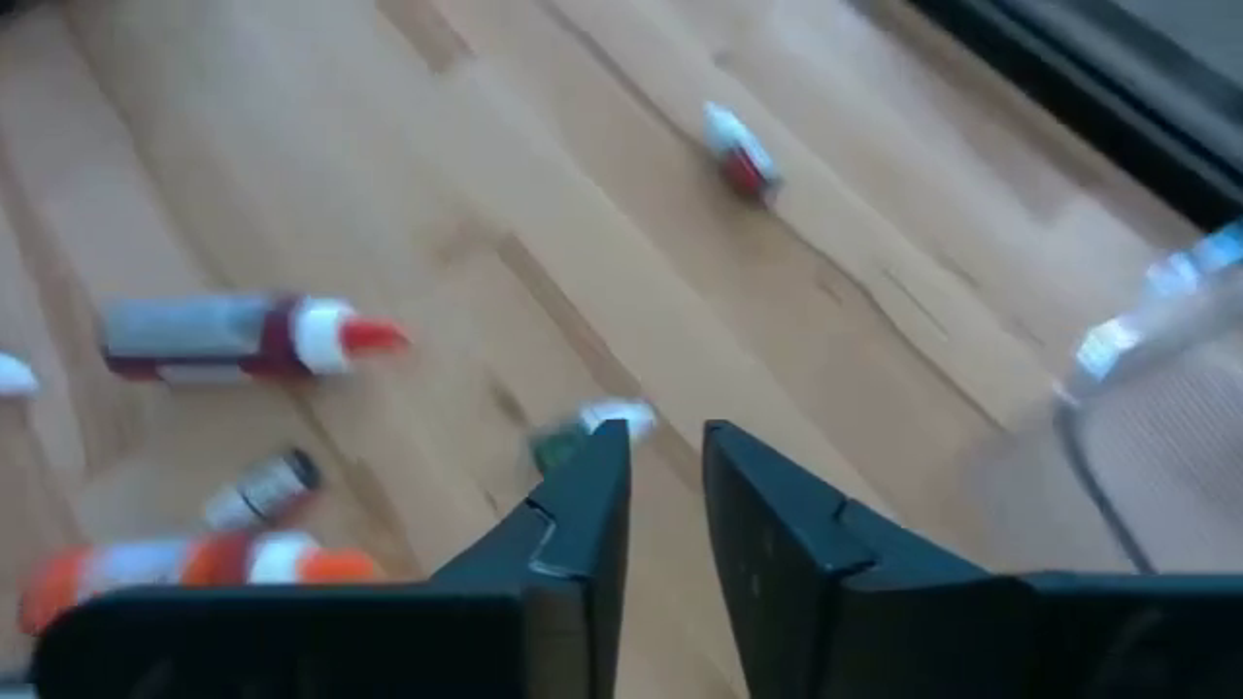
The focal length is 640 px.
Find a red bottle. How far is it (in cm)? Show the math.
Position in the image: (222, 338)
Opposite edges: (101, 338), (404, 338)
Size in the image = 404 − 101 = 303 px
Real size ≈ 11.9 cm
Depth = focal length × real size ÷ size in the image = 640 × 11.9 ÷ 303 = 25.1 cm
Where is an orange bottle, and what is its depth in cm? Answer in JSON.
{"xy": [278, 556], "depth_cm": 22.5}
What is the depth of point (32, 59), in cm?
34.6
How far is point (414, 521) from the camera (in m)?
0.252
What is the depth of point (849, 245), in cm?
27.6
